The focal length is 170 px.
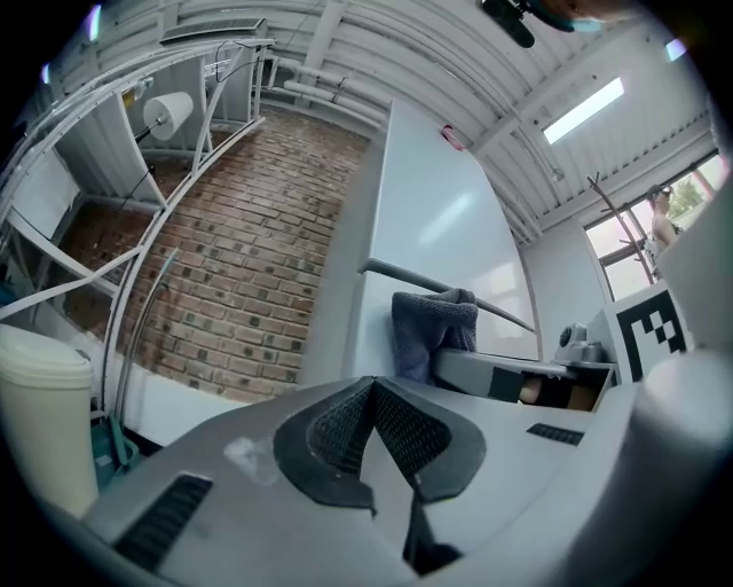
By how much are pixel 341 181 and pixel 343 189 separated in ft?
0.267

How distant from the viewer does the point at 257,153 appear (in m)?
0.823

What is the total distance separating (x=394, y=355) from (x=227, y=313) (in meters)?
0.726

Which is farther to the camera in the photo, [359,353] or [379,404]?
[359,353]

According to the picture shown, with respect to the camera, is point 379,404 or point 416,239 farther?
point 416,239

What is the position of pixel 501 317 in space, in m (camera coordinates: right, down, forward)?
(0.223, 0.041, 0.256)

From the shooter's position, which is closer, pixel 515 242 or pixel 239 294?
pixel 239 294

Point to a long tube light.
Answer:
(584, 110)

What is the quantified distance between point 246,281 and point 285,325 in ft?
0.821

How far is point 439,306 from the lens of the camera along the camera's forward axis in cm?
13.1

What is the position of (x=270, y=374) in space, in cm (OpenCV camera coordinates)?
(-38.6, 31.5, 58.4)

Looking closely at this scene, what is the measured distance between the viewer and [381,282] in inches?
6.46

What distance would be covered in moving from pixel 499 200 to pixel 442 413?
8.789ft

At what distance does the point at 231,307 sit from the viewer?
58.8cm

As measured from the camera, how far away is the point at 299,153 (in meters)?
0.963

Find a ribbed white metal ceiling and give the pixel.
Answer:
(377,57)

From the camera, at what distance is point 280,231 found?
76.6cm

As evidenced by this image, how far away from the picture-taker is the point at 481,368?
0.101m

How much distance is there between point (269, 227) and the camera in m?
0.747
